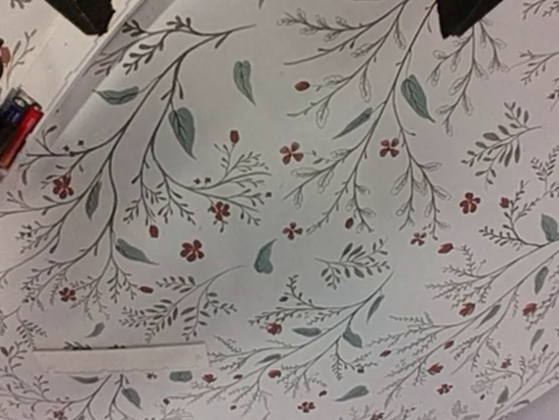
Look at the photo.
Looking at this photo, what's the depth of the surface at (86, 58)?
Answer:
Its depth is about 20.3 cm.
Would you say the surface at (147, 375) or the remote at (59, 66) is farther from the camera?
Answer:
The surface at (147, 375) is further away.
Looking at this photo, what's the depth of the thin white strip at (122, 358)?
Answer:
That's 33.1 cm.
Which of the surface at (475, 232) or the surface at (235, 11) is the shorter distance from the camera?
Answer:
The surface at (235, 11) is in front.
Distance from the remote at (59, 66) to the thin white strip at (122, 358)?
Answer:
My estimate is 23.4 cm.
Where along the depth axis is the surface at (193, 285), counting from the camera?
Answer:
About 30.5 cm from the camera.
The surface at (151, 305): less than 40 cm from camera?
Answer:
yes
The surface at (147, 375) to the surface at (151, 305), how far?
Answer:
~8.0 cm
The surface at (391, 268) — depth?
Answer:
That's 31.7 cm.
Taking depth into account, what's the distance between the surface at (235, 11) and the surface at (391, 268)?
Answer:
~20.7 cm
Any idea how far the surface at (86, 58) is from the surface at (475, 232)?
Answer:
Close to 28.4 cm.
